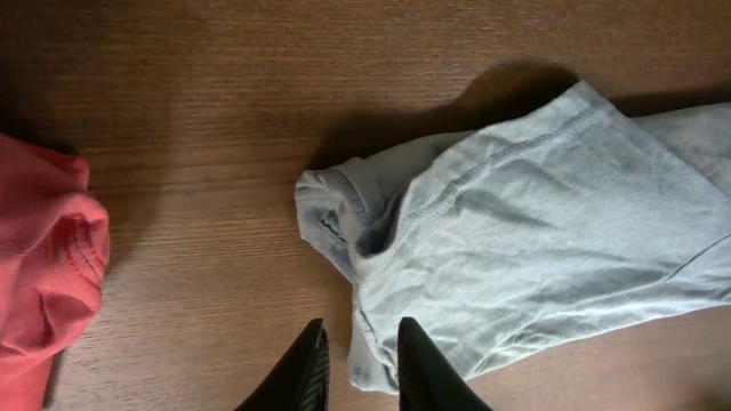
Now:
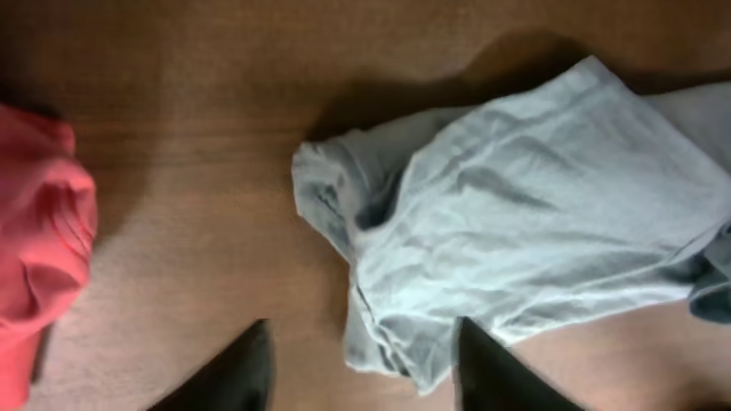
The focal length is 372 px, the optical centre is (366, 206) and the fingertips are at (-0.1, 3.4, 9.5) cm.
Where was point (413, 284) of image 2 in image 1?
[414, 304]
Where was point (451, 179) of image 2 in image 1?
[449, 203]
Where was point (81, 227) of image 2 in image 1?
[94, 256]
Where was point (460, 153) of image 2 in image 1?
[457, 177]
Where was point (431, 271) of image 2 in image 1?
[432, 291]
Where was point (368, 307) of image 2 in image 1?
[371, 329]
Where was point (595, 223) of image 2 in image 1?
[593, 240]
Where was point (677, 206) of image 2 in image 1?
[675, 223]
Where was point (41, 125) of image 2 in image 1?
[58, 161]
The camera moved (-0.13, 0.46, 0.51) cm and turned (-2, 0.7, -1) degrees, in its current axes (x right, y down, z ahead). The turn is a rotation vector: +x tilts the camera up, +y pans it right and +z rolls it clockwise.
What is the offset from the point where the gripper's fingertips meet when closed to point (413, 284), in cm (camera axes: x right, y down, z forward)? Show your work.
Match in image 1: (414, 304)
Lens distortion: small
With the camera's turn undone = (414, 304) rotated by (2, -0.7, 1) degrees = (407, 291)
Shift in y = 291 − 284 = 7 px, too small to triangulate
Depth by eye ≈ 18.4 cm
Right of the camera = (x − centre x) × depth / focal length = (413 − 366) × 18.4 / 372 = 2.3 cm
Down from the camera = (y − centre y) × depth / focal length = (284 − 206) × 18.4 / 372 = 3.9 cm
Offset = (right, down, depth) − fingertips = (2.3, 3.9, 18.4) − (-0.1, 3.4, 9.5) = (2.4, 0.5, 8.9) cm
Would the fingertips close on that exact spot? no
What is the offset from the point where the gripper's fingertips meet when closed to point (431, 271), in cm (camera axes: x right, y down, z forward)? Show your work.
Match in image 1: (432, 291)
Lens distortion: small
With the camera's turn undone = (432, 291) rotated by (2, -0.7, 1) degrees = (425, 278)
Shift in y = 278 − 271 = 7 px, too small to triangulate
Depth by eye ≈ 18.4 cm
Right of the camera = (x − centre x) × depth / focal length = (431 − 366) × 18.4 / 372 = 3.2 cm
Down from the camera = (y − centre y) × depth / focal length = (271 − 206) × 18.4 / 372 = 3.2 cm
Offset = (right, down, depth) − fingertips = (3.2, 3.2, 18.4) − (-0.1, 3.4, 9.5) = (3.3, -0.2, 8.9) cm
Would the fingertips close on that exact spot? no
